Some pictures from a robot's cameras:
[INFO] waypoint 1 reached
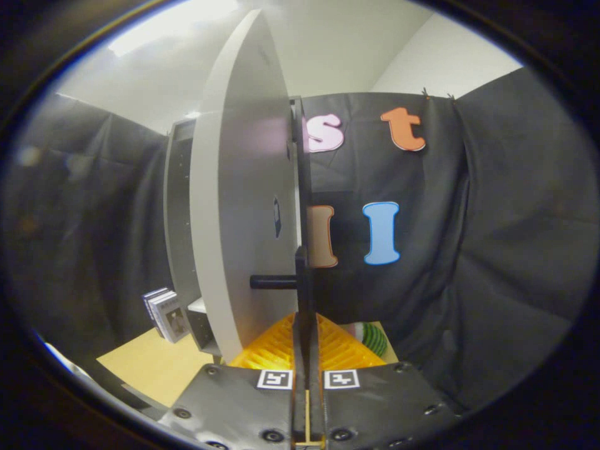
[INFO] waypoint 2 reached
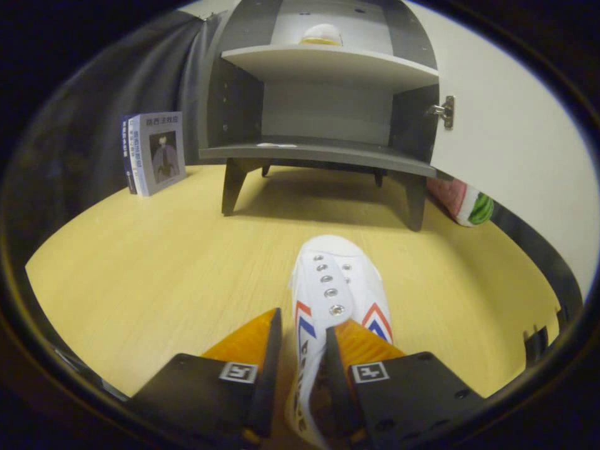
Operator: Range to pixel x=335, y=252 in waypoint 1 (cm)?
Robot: 87 centimetres
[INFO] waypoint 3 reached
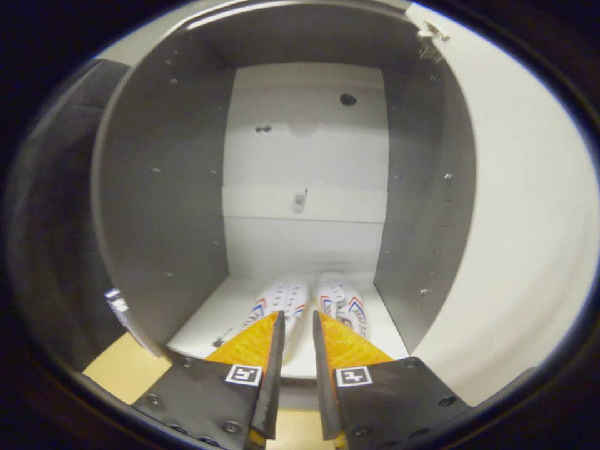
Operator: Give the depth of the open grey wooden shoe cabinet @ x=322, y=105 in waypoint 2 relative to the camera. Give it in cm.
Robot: 44 centimetres
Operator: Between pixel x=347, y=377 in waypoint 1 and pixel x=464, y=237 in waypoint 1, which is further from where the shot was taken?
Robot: Pixel x=464, y=237 in waypoint 1
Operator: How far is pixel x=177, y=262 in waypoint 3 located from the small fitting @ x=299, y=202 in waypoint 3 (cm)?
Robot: 26 centimetres
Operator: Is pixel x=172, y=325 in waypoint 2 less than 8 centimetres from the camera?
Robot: No
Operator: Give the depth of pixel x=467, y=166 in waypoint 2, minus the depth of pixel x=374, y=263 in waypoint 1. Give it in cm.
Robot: -68 centimetres
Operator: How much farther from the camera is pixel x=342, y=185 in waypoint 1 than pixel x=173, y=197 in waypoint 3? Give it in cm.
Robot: 58 centimetres
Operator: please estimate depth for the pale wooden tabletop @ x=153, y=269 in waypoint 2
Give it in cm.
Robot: 21 centimetres
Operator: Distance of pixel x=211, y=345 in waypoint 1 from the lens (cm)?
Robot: 53 centimetres
